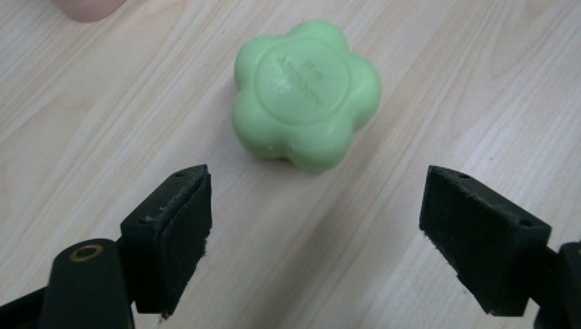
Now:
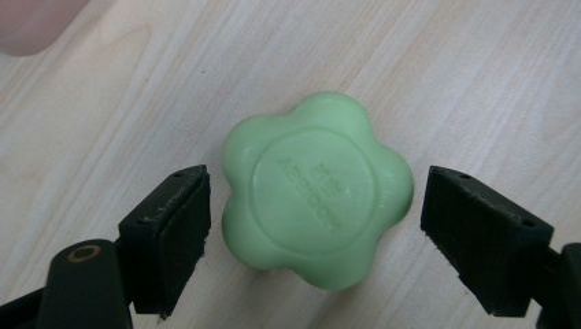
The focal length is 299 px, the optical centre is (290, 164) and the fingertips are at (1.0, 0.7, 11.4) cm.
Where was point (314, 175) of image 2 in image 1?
[303, 68]
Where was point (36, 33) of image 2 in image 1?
[98, 5]
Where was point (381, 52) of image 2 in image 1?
[360, 17]
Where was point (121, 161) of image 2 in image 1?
[153, 95]
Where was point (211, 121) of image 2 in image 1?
[227, 65]
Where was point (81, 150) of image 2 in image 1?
[123, 87]
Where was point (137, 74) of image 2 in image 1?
[172, 34]
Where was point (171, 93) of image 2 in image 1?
[198, 47]
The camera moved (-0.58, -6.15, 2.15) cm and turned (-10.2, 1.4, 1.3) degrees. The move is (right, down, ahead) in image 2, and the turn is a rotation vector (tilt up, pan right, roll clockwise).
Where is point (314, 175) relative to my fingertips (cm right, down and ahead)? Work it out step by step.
In image 1: (303, 68)
Lens distortion: small
With the camera's turn undone = (303, 68) rotated by (10.2, -1.4, -1.3) degrees = (293, 5)
Shift in y = 5 - 175 = -170 px
Pixels from centre = 5 - 164 = -159 px
Depth = (focal length * move down - pixels from centre * move ahead) / shift = (299 * (-6.15) - (-159) * 2.15) / (-170) = (-1838.85 - (-341.85)) / (-170) = -1497 / (-170) = 8.8 cm
Right of the camera = (x - centre x) * depth / focal length = (314 - 290) * 8.8 / 299 = 0.7 cm
Down from the camera = (y - centre y) * depth / focal length = (175 - 164) * 8.8 / 299 = 0.3 cm
From the fingertips = (right, down, depth) - fingertips = (0.7, 0.3, 8.8) - (1.0, 0.7, 11.4) = (-0.3, -0.4, -2.6) cm
Is that point where the fingertips would close? maybe
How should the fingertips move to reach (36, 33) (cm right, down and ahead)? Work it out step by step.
In image 1: (98, 5)
Lens distortion: small
With the camera's turn undone = (98, 5) rotated by (10.2, -1.4, -1.3) degrees = (58, -70)
Shift in y = -70 - 33 = -103 px
Pixels from centre = -70 - 164 = -234 px
Depth = (focal length * move down - pixels from centre * move ahead) / shift = (299 * (-6.15) - (-234) * 2.15) / (-103) = (-1838.85 - (-503.1)) / (-103) = -1335.75 / (-103) = 13.0 cm
Right of the camera ~ -11.2 cm
Down from the camera ~ -5.8 cm
From the fingertips = (right, down, depth) - fingertips = (-11.2, -5.8, 13.0) - (1.0, 0.7, 11.4) = (-12.2, -6.5, 1.6) cm
Is that point where the fingertips would close? no
